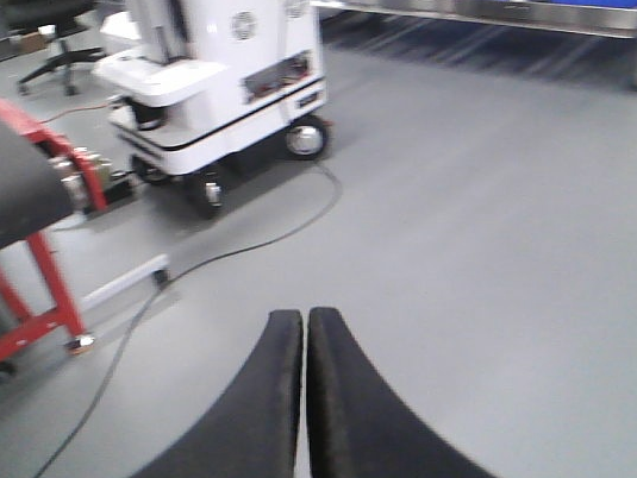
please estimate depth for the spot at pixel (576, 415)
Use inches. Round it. Roughly 46in.
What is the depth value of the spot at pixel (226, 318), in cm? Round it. 152cm.
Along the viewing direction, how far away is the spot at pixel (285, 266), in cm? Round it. Maybe 166cm.
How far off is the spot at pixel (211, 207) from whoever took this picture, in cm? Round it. Close to 191cm.
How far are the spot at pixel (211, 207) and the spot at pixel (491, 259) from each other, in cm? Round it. Roughly 89cm in a straight line.
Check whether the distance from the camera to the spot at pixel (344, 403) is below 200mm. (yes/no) Yes
